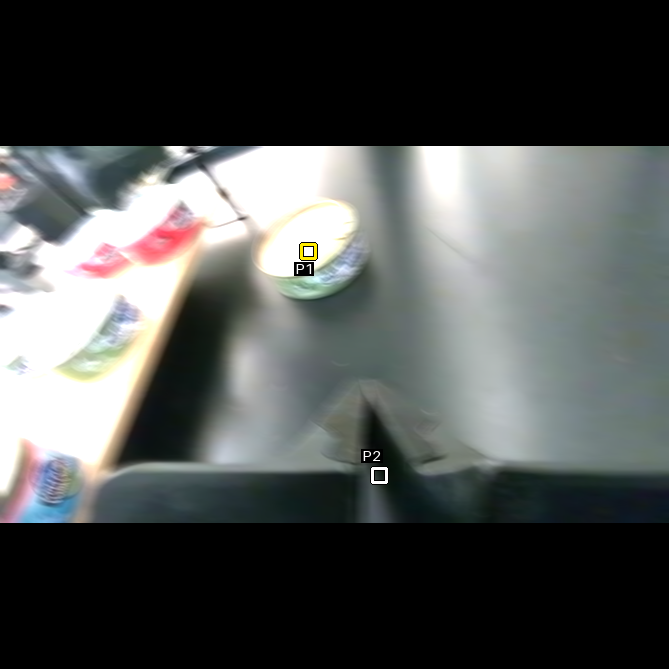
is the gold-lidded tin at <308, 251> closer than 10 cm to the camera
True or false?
False.

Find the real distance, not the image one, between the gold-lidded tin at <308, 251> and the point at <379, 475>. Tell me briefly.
21.2 cm or so.

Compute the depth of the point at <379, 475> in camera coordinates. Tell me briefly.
Maybe 8.5 cm.

